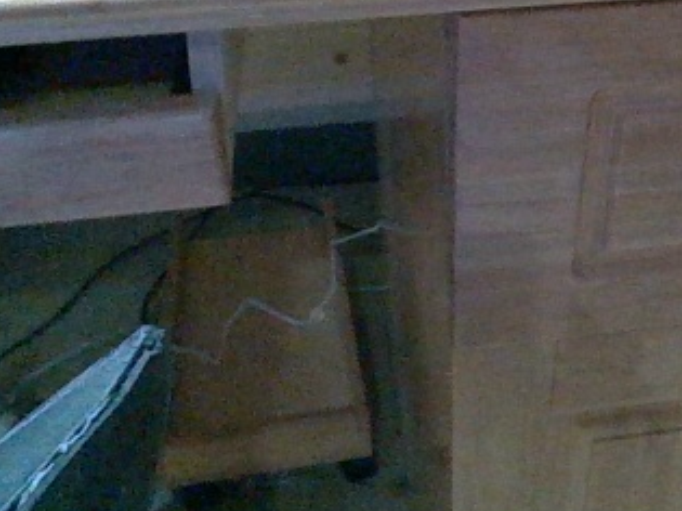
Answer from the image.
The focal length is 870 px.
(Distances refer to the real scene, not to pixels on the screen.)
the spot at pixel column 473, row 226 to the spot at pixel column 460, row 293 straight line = 4.3 centimetres.
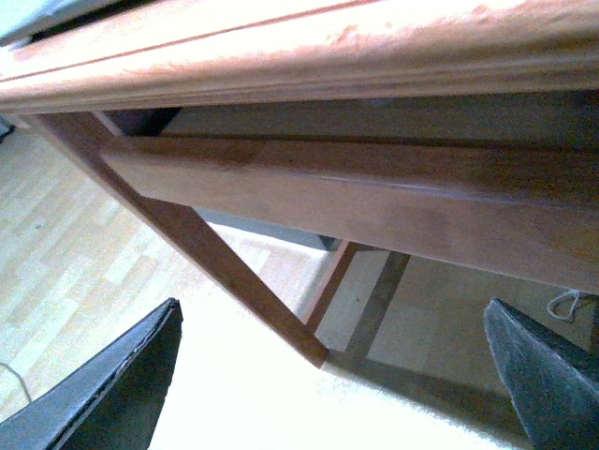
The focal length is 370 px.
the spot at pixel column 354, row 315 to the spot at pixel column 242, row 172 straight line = 76.2 centimetres.
